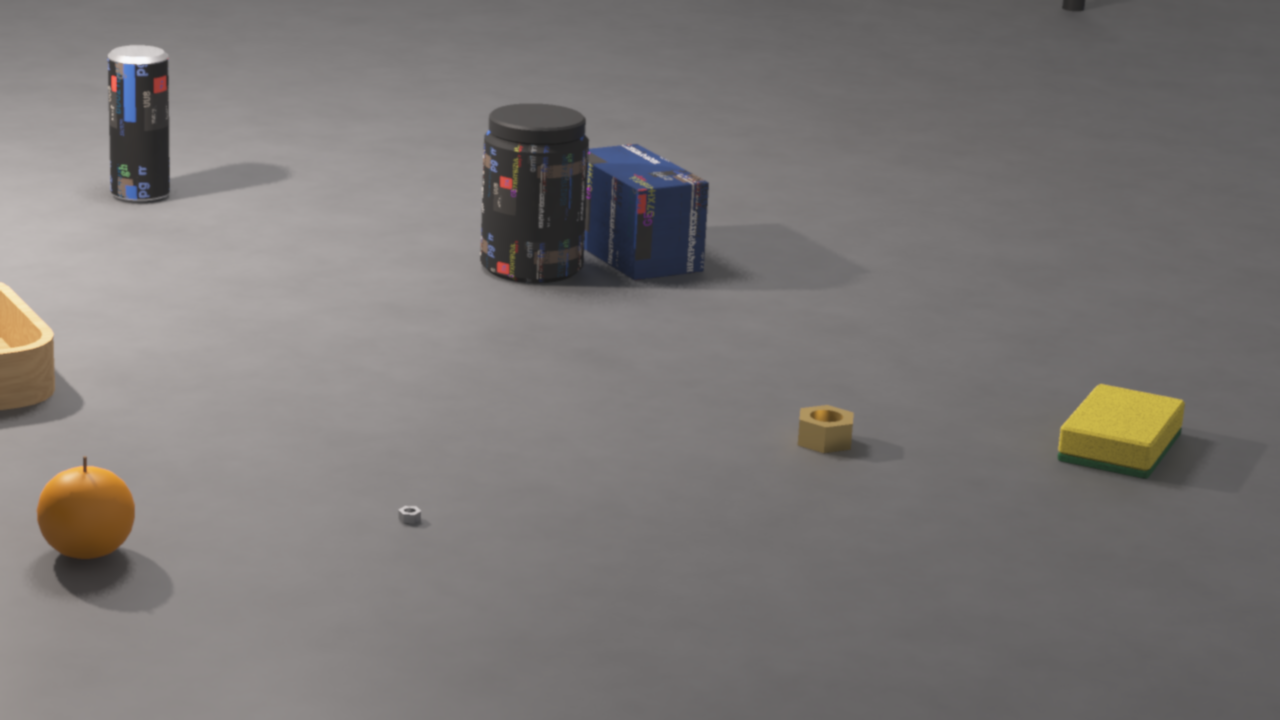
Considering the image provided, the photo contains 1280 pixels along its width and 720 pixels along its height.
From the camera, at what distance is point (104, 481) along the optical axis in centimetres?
163.9

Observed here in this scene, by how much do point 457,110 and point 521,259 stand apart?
1.822 feet

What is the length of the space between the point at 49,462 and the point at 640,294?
0.579m

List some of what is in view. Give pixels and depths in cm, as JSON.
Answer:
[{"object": "can", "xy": [139, 124], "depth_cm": 232.9}, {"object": "jar", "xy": [534, 193], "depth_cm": 217.2}]

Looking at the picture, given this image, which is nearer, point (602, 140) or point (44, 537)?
point (44, 537)

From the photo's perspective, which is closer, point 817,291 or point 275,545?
point 275,545

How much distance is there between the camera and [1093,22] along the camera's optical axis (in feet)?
10.675

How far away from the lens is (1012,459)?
1.891 m

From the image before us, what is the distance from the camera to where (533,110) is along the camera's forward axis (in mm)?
2208

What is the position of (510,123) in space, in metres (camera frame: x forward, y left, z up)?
(2.166, 0.107, 0.195)

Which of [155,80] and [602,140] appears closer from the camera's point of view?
[155,80]

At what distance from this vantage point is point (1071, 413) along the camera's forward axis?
1.983 meters

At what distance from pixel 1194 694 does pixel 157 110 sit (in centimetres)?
116.2

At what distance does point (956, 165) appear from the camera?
2.612 metres

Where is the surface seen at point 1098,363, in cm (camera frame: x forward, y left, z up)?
(209.0, -36.5, -0.3)

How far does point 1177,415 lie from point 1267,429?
91mm

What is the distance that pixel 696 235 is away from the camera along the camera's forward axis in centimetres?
224.0

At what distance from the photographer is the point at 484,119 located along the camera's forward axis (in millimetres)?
2685
